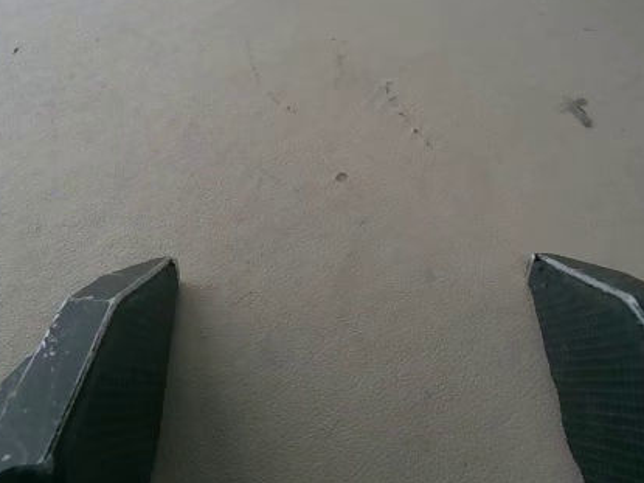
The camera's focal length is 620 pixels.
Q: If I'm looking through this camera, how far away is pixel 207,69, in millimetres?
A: Around 136 mm.
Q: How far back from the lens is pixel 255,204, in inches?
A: Around 4.6 in.
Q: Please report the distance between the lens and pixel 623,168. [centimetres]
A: Around 12.4 cm.
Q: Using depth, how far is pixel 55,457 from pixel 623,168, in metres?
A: Around 0.114 m.
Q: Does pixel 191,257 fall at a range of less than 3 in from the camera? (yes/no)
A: No.
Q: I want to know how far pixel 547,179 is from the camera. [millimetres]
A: Around 121 mm.
